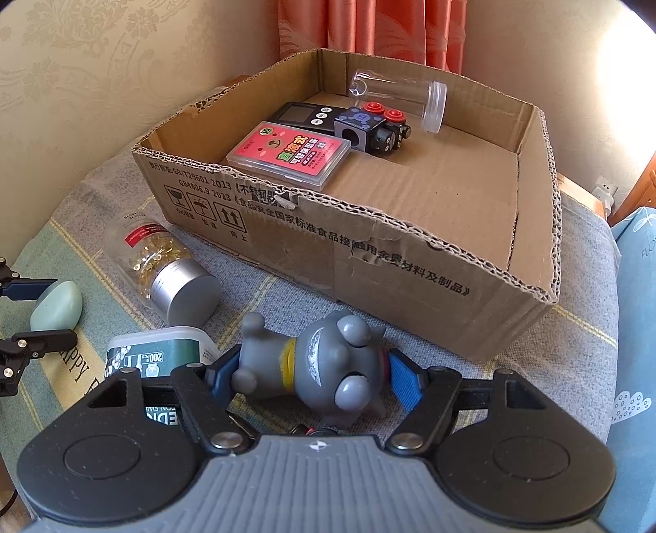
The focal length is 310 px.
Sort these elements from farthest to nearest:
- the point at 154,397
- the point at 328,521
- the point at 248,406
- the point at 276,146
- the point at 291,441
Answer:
the point at 276,146, the point at 248,406, the point at 154,397, the point at 291,441, the point at 328,521

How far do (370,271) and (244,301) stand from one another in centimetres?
8.9

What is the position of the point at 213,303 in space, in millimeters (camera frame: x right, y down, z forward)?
(-63, 13, 176)

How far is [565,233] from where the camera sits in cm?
21.2

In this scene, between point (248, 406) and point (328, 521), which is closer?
point (328, 521)

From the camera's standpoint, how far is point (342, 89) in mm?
304

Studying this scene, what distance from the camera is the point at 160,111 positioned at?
13.25 inches

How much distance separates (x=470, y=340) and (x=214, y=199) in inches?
6.07

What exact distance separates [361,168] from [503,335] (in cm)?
16.1

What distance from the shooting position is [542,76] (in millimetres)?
546

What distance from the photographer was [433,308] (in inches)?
5.27

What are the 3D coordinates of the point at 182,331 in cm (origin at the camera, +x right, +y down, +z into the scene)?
(-6.5, 2.4, 13.4)

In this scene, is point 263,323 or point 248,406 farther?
point 248,406

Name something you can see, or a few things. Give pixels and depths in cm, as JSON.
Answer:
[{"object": "cardboard box", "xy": [410, 263], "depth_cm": 11.8}, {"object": "capsule bottle", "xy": [164, 267], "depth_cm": 15.2}]

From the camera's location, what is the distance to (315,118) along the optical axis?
257 mm

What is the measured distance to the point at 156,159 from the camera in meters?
0.151

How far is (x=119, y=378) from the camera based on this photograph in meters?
0.072

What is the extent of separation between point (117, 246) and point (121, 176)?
148 millimetres
